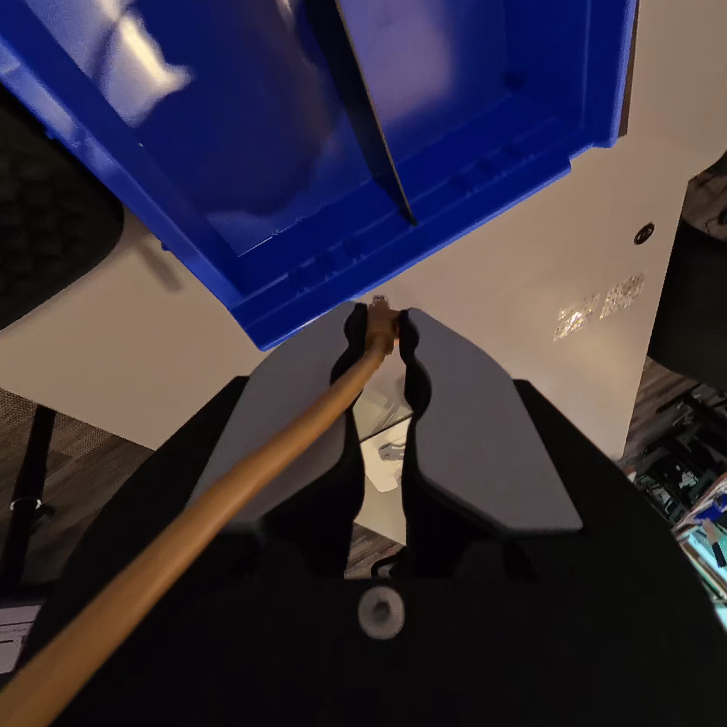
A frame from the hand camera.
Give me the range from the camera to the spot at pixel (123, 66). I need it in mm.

approx. 217 millimeters

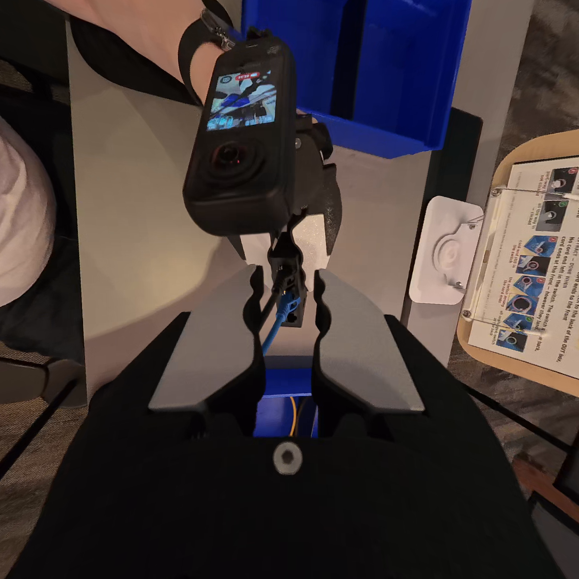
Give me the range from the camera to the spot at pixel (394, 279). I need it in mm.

approx. 512 millimeters

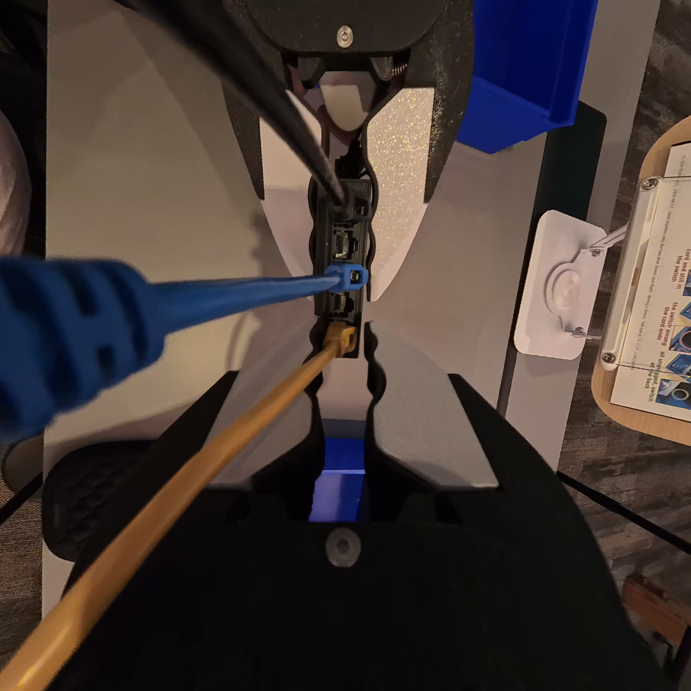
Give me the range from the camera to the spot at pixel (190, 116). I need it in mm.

approx. 285 millimeters

